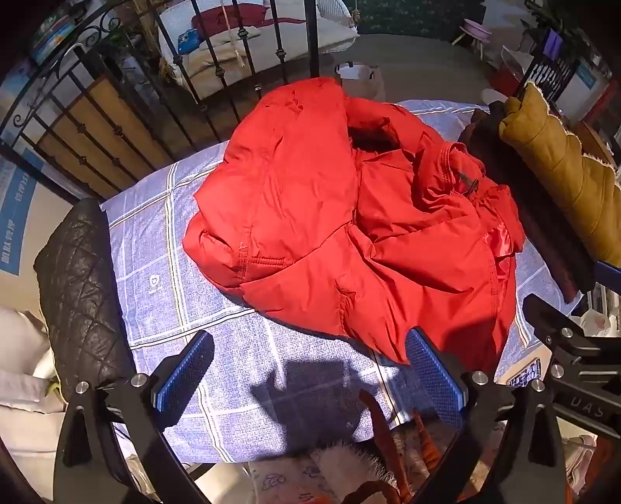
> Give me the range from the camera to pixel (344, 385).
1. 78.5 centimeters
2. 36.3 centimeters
2
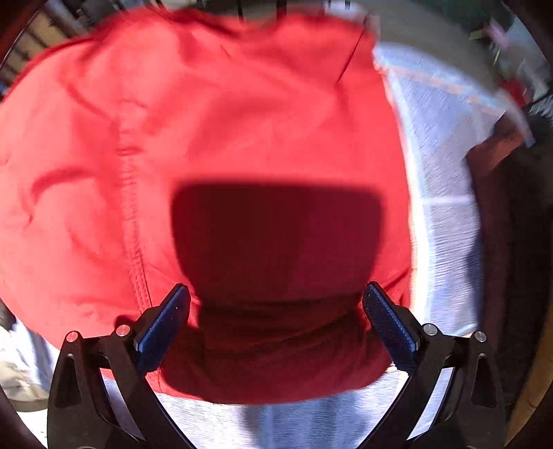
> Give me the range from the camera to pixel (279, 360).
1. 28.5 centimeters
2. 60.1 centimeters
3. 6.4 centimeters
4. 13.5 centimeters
4
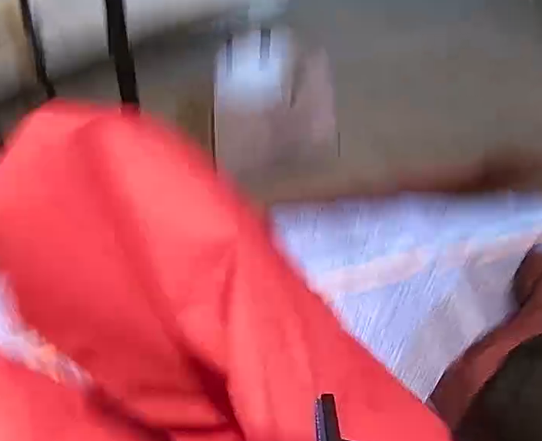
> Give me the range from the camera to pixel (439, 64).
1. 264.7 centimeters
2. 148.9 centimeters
2
